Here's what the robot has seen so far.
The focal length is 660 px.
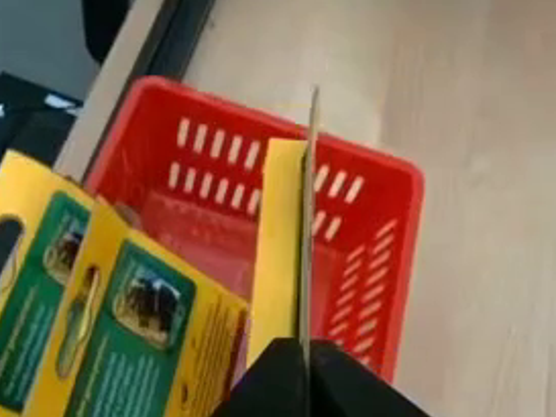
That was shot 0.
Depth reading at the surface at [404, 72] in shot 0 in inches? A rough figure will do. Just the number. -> 14
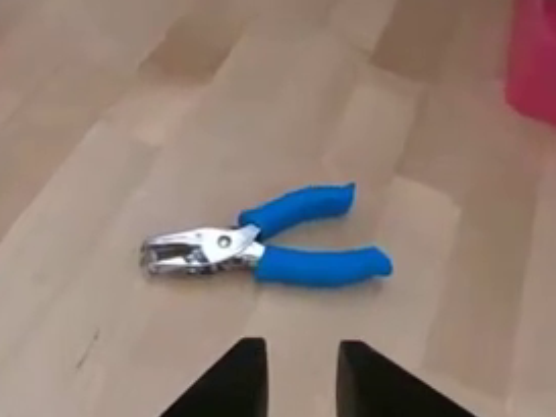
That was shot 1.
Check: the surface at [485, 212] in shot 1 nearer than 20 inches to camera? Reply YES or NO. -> YES.
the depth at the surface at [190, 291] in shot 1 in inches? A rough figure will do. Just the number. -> 14
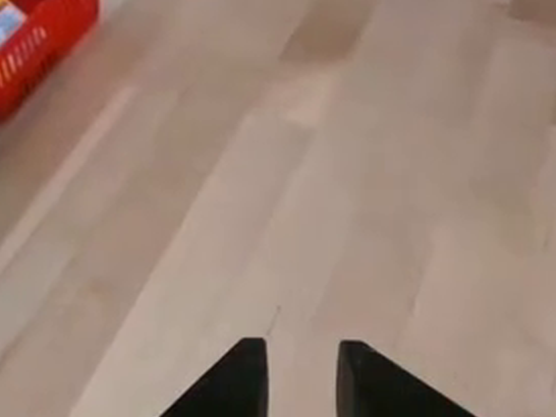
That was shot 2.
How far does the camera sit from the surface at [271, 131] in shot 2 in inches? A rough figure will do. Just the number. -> 17
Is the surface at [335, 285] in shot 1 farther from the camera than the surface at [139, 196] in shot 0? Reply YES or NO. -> YES.
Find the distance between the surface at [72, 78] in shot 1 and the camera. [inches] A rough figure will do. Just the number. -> 17
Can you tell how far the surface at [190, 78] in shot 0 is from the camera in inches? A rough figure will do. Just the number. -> 13
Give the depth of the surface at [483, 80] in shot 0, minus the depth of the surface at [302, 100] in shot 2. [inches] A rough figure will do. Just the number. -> -3
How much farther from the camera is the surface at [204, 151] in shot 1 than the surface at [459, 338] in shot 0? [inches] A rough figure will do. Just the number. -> 5
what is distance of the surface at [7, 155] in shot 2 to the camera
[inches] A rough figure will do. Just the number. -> 17
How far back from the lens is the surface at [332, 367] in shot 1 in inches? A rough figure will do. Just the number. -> 14
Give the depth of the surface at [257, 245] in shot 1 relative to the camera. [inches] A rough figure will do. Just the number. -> 14
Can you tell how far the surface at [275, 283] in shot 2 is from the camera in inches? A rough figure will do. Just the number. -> 14
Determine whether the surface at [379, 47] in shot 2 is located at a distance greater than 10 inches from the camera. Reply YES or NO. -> YES.
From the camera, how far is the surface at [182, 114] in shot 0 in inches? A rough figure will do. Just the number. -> 10
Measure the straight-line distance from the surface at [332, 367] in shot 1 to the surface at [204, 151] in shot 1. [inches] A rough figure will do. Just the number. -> 6
